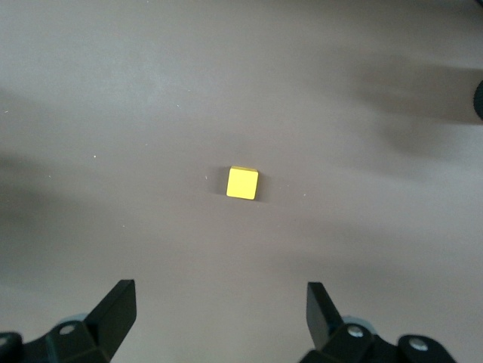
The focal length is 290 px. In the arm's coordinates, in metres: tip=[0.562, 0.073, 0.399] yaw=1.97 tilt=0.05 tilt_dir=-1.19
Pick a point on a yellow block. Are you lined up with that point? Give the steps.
Yellow block: at (244, 178)
Going straight down, the gripper lands at: (244, 192)
Offset right in the picture ≈ -0.002 m
Offset up in the picture ≈ 0.027 m
Picture right, in the arm's axes = (cos(yaw), sin(yaw)) = (cos(1.97), sin(1.97)) = (-0.389, 0.921)
Picture up, in the arm's axes = (-sin(yaw), cos(yaw)) = (-0.921, -0.389)
Move = offset right × picture right + offset up × picture up = -0.002 × (-0.389, 0.921) + 0.027 × (-0.921, -0.389) = (-0.024, -0.012) m
New position = tip + move = (0.562, 0.073) + (-0.024, -0.012) = (0.538, 0.061) m
Distance to move = √((-0.024)² + (-0.012)²) = 0.027 m
Lined up (within 0.02 m)? 0.027 ≥ 0.02, so no
